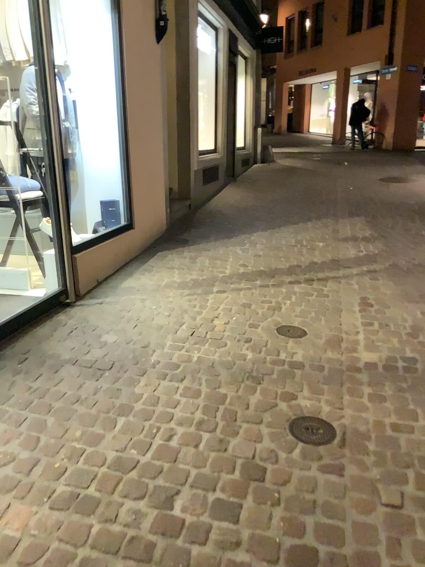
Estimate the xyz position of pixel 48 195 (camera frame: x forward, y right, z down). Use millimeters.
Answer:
(3219, -1121, -566)

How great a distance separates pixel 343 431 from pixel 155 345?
118 cm

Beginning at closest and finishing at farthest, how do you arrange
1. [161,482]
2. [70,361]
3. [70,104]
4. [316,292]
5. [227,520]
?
[227,520], [161,482], [70,361], [316,292], [70,104]

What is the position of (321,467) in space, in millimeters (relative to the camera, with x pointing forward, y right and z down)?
(1837, 429, 746)

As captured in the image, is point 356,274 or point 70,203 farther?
point 70,203

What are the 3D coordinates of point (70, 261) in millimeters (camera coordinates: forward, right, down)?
(3410, -1026, -116)

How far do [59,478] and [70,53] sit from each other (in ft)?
12.3

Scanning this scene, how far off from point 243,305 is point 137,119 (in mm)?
2248

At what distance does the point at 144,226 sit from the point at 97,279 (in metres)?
1.14

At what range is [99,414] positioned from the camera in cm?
211

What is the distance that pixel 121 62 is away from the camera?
4098mm

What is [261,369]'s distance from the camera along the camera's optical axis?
2.52 meters

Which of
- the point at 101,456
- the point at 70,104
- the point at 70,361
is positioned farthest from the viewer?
the point at 70,104

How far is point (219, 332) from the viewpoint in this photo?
9.61ft

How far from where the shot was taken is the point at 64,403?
2.17 m

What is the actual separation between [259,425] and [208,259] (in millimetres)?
2477

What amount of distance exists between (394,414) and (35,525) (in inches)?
61.3

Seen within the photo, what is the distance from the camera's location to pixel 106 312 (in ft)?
10.5

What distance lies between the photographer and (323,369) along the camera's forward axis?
2523mm

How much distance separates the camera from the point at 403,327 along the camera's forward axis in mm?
2969

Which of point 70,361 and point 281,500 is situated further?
point 70,361

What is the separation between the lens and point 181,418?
211cm

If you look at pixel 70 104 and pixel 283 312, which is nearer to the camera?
pixel 283 312
